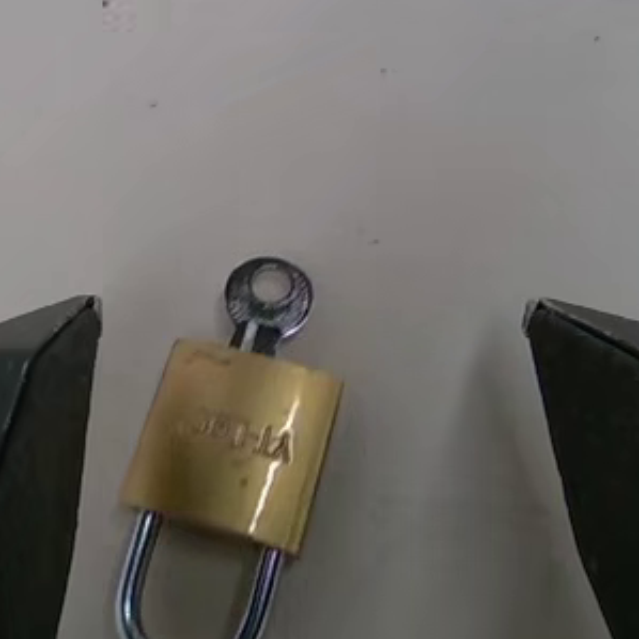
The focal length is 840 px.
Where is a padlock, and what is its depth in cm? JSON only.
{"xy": [227, 462], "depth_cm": 9.7}
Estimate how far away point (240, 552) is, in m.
0.102
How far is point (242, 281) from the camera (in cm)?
11.6
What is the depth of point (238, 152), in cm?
12.6
